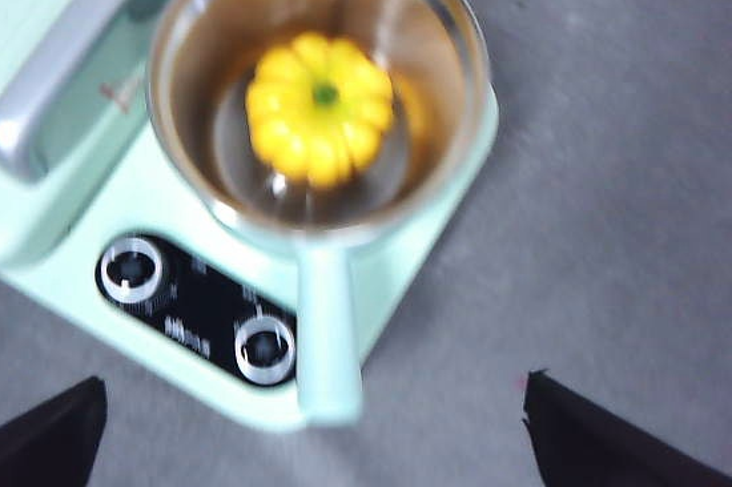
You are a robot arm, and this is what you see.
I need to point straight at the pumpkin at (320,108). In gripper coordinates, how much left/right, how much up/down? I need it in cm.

Move the gripper 0.1 cm to the right and 2.9 cm up.

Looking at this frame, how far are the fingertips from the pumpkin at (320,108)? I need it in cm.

That's about 21.2 cm.

